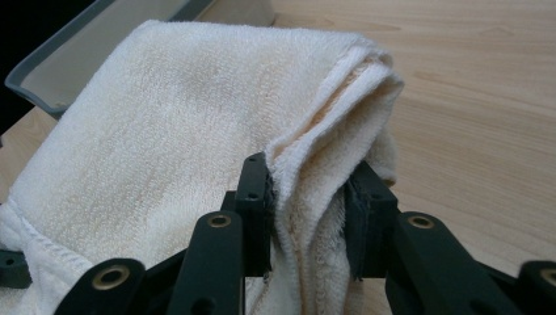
Find the depth of the spot at (481, 71).
=> Approx. 205 millimeters
Depth estimate for the spot at (441, 61), please.
=> Approx. 223 millimeters
What distance is the spot at (432, 113) from the camera at?
=> Approx. 200 millimeters
What's the length of the vector from the spot at (432, 113) to the spot at (439, 176)?
=> Approx. 51 millimeters
what is distance of the spot at (81, 88) to the camera
=> Approx. 353 millimeters
What's the distance to the spot at (375, 298) from the camera position?
=> Approx. 141 millimeters
Next: the spot at (439, 176) or the spot at (243, 201), which is closer to the camera?
=> The spot at (243, 201)
Measure the straight-line distance from the spot at (441, 61) to the spot at (481, 71).
=> Approx. 30 millimeters
